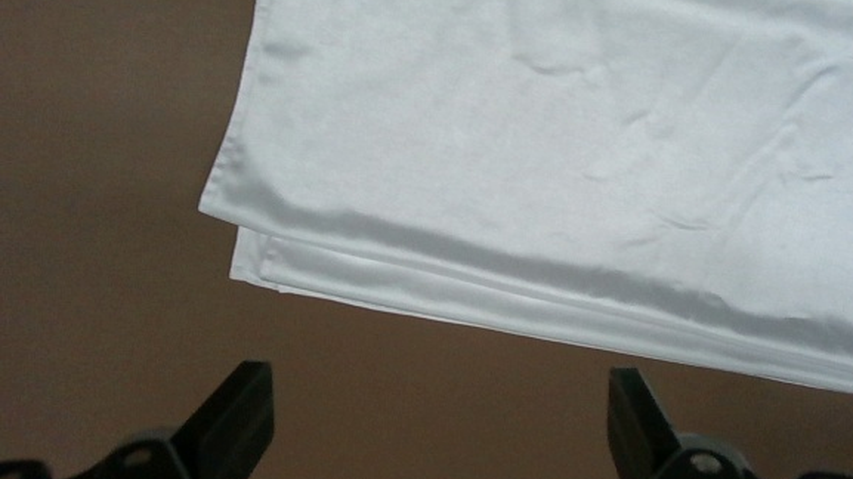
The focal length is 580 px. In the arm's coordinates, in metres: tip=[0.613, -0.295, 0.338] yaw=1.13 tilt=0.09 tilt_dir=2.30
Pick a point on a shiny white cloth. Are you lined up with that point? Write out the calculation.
Shiny white cloth: at (521, 121)
Where the gripper would land: (453, 245)
Offset right in the picture ≈ 0.061 m
Offset up in the picture ≈ 0.106 m
Picture right, in the arm's axes = (cos(yaw), sin(yaw)) = (cos(1.13), sin(1.13)) = (0.427, 0.904)
Picture up, in the arm's axes = (-sin(yaw), cos(yaw)) = (-0.904, 0.427)
Move = offset right · picture right + offset up · picture up = 0.061 · (0.427, 0.904) + 0.106 · (-0.904, 0.427) = (-0.070, 0.100) m
Goal = tip + move = (0.613, -0.295) + (-0.070, 0.100) = (0.543, -0.195) m
Length of the move = √((-0.070)² + 0.100²) = 0.122 m
Lined up (within 0.02 m)? 0.122 ≥ 0.02, so no
